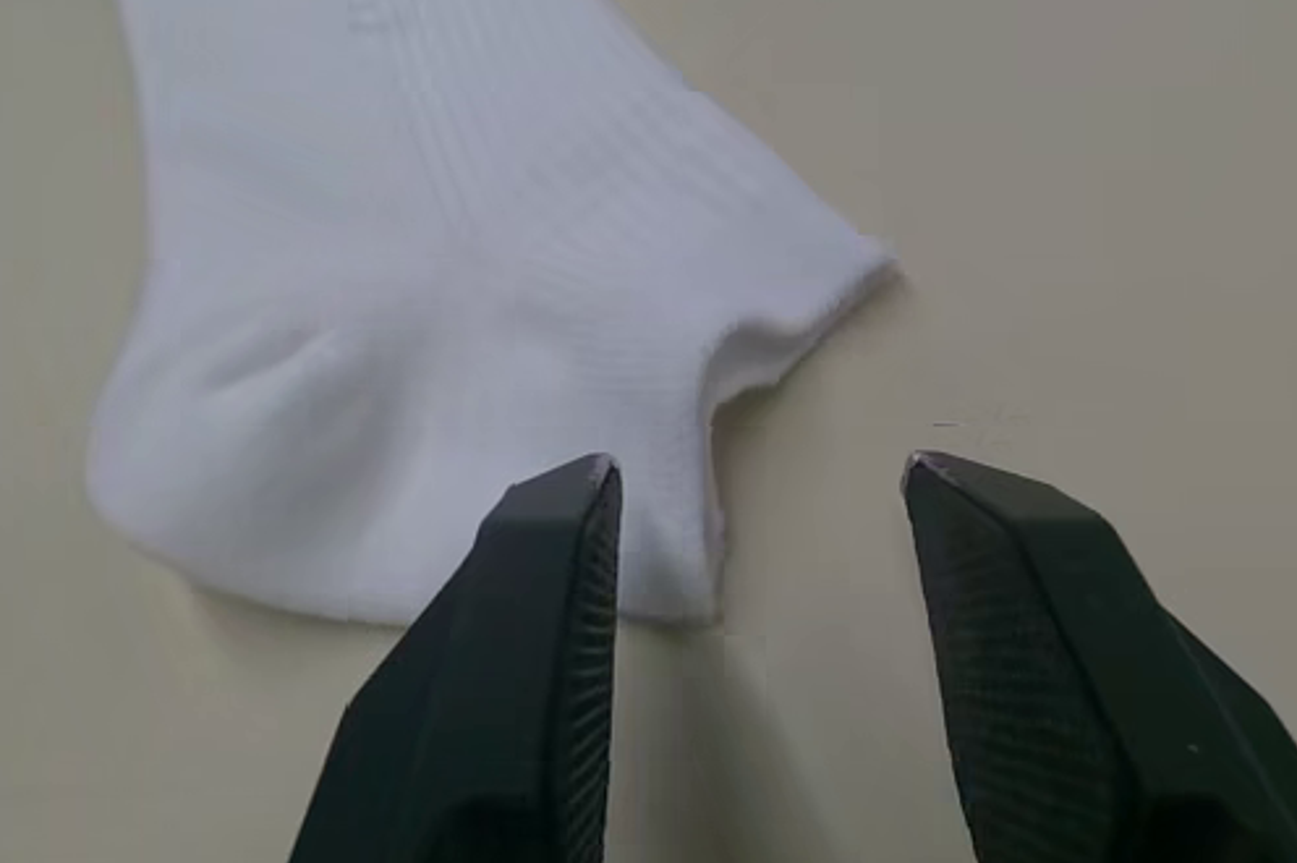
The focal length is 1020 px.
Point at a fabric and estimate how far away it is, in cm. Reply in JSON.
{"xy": [464, 252], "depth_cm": 12.8}
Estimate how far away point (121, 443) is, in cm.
11.0
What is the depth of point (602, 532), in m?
0.084
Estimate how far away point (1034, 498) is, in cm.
8.0
